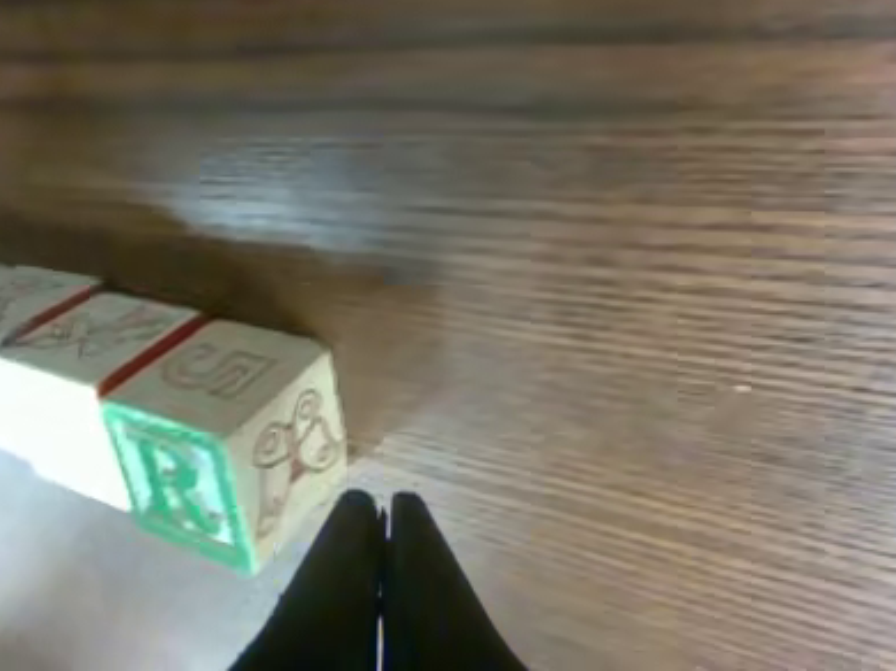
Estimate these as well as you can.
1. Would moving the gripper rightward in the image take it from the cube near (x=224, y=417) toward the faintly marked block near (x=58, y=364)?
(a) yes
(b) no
(b)
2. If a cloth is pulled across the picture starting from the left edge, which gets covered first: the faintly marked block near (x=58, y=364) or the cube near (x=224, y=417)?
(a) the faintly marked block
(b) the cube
(a)
